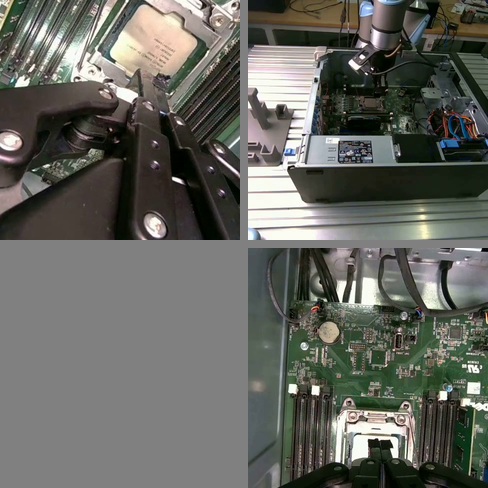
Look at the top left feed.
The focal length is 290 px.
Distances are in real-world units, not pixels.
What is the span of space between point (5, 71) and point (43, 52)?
26mm

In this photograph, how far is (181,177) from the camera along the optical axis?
10.0cm

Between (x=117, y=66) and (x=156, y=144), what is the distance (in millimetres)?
95

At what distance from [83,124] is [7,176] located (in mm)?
43

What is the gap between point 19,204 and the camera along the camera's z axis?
0.063m

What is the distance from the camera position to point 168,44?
0.170 metres

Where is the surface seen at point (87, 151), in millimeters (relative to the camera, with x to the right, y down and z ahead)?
(-12, 12, 110)

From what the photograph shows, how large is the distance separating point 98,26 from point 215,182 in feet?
0.391

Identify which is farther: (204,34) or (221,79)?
(221,79)

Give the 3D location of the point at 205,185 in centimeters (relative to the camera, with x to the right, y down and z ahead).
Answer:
(2.5, 2.0, 8.6)

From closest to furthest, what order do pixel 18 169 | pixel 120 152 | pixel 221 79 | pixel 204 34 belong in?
1. pixel 18 169
2. pixel 120 152
3. pixel 204 34
4. pixel 221 79

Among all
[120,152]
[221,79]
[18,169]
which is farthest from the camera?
[221,79]

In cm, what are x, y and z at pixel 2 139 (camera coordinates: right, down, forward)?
(-2.8, 0.5, 6.8)

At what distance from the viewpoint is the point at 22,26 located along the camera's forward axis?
0.555 feet

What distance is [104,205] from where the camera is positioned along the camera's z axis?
7.1 centimetres

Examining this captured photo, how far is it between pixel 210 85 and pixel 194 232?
0.132 metres

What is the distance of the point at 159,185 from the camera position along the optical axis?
76 mm

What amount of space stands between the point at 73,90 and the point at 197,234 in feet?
0.200

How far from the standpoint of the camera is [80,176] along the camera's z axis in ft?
0.251

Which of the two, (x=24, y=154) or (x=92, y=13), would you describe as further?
(x=92, y=13)

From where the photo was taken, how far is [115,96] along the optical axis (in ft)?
0.379

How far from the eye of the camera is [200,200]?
84 mm

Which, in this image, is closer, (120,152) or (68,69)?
(120,152)
